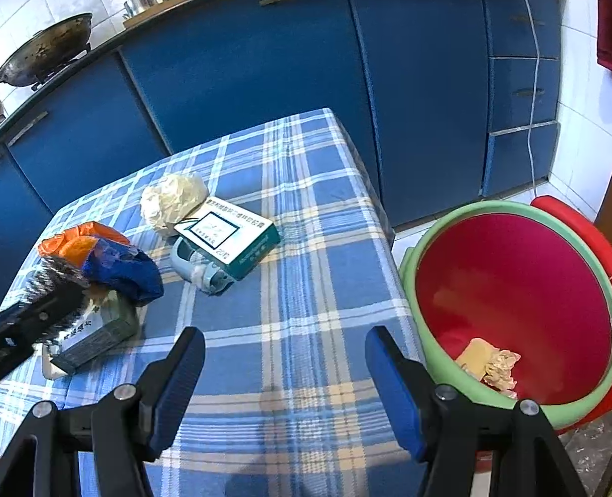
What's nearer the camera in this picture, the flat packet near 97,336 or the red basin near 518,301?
flat packet

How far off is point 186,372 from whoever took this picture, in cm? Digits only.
9.3

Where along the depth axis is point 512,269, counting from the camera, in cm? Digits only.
32.7

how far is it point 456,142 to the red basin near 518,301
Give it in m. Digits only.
0.569

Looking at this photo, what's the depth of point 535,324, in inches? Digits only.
12.8

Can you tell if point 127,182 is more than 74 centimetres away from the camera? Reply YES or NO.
NO

